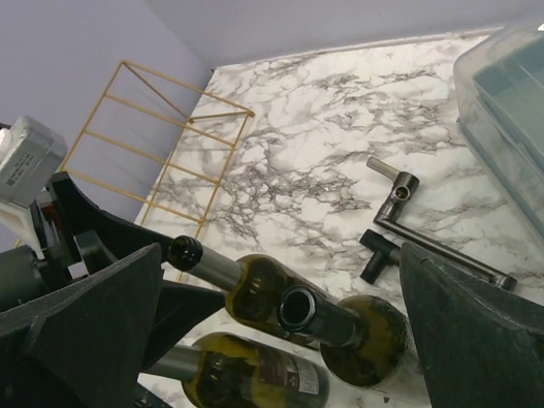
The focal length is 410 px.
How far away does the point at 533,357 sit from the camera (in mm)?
62

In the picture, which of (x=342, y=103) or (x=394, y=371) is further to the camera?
(x=342, y=103)

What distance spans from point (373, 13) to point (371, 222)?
39.3 centimetres

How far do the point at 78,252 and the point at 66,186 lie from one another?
0.209 ft

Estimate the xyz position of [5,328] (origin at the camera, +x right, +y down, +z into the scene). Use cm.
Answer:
(-5.1, 2.4, 8.0)

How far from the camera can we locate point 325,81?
783 mm

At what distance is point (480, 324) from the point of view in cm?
8.1

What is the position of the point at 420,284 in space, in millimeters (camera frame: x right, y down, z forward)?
(45, 24, 121)

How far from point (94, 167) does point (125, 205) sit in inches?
4.30

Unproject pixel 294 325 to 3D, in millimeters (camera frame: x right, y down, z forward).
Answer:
(14, 74, 247)

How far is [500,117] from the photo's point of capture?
324 millimetres

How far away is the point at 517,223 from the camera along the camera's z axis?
47.0 centimetres

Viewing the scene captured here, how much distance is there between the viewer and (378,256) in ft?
1.735

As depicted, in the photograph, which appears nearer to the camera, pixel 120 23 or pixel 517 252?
pixel 517 252

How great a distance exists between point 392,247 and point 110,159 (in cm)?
65.6

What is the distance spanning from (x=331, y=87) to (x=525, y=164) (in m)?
0.486

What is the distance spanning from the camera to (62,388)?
8.9 centimetres

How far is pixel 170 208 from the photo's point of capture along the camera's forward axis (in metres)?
0.870

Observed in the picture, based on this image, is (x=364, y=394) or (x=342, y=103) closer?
(x=364, y=394)

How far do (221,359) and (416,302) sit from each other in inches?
11.50

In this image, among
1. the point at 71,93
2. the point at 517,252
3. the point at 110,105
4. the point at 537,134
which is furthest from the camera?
the point at 110,105

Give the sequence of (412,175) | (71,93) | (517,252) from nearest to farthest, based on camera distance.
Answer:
(517,252) → (412,175) → (71,93)

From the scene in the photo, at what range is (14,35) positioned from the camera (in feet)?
2.446
